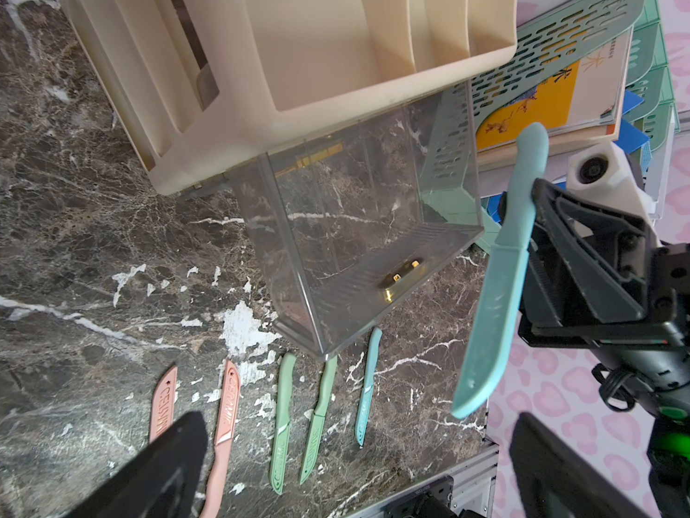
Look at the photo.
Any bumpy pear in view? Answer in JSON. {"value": false}
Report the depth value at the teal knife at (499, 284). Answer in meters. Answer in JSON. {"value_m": 0.149}
